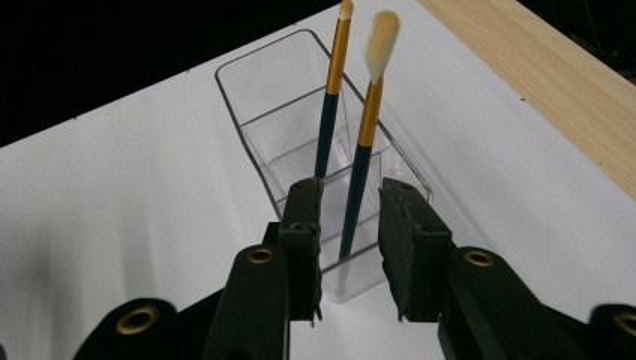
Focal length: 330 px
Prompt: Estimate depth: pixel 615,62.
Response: About 1036 millimetres.

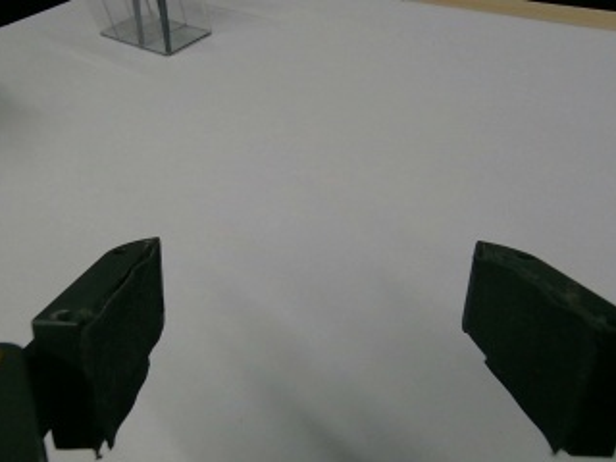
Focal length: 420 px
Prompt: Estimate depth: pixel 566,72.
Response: About 291 millimetres.

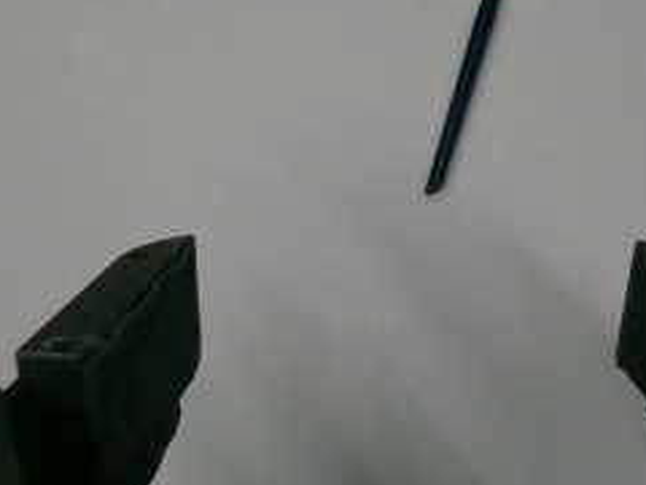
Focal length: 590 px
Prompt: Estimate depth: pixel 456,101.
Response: About 199 millimetres.

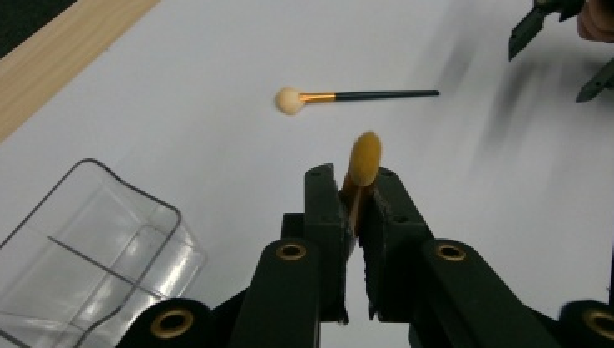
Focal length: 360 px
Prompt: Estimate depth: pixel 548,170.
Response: About 333 millimetres.

